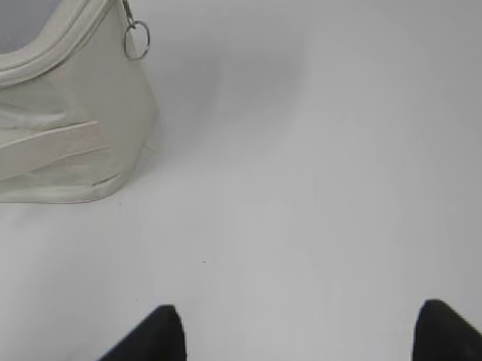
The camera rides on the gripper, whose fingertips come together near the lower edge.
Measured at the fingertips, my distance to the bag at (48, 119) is 301 millimetres.
